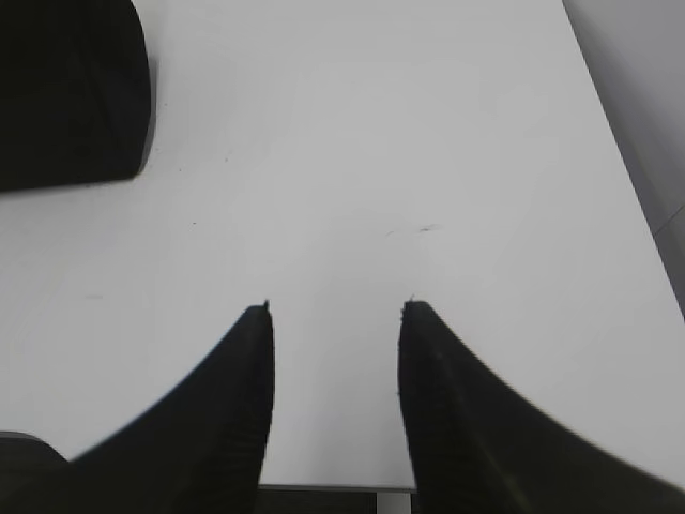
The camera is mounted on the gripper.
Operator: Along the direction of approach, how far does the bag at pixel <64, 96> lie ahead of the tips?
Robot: Still 251 mm.
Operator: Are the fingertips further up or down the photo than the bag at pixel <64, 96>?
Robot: In the photo, the fingertips appear further down.
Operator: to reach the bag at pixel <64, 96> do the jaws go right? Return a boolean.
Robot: False
